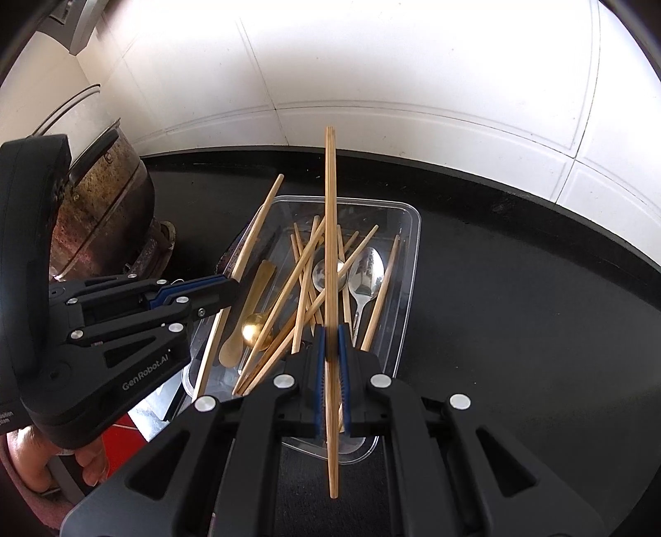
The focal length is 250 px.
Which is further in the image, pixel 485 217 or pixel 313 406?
pixel 485 217

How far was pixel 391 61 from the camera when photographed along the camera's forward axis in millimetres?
225

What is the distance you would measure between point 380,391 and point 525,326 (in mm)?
249

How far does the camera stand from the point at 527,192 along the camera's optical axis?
0.269 metres

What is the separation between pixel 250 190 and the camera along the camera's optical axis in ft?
1.497

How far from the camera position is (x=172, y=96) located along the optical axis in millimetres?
395

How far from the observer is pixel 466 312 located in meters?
0.246

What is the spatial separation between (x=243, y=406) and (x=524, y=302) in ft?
0.990

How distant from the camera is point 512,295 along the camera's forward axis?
0.788 ft

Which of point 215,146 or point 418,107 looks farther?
point 215,146

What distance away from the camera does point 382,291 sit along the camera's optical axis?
0.256m

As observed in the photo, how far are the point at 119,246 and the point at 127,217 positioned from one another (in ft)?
0.147

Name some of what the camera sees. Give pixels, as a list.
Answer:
- pot [103,207]

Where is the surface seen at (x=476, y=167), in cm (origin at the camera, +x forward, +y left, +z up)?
(29.2, -20.6, 14.9)

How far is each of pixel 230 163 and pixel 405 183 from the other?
15.34 inches

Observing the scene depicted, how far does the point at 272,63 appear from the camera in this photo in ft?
0.921

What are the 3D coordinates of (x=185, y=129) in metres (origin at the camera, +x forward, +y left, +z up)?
(0.483, 0.358, 0.357)

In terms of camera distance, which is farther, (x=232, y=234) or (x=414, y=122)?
(x=232, y=234)
